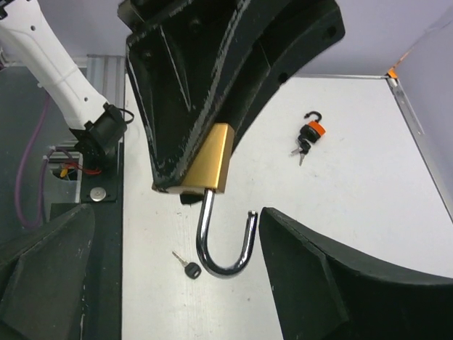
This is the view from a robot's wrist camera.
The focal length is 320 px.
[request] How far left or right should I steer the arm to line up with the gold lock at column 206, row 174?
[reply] Right: 1.3 centimeters.
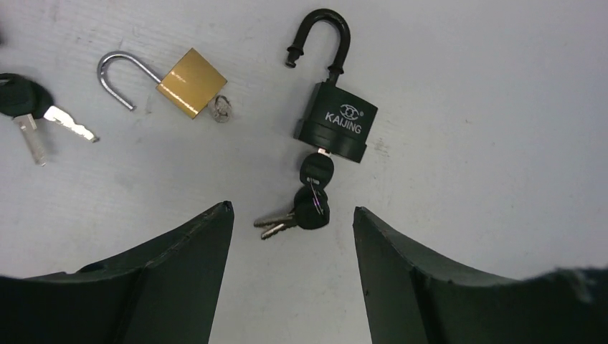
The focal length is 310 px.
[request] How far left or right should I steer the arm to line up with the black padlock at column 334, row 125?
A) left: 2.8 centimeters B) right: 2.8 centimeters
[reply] B
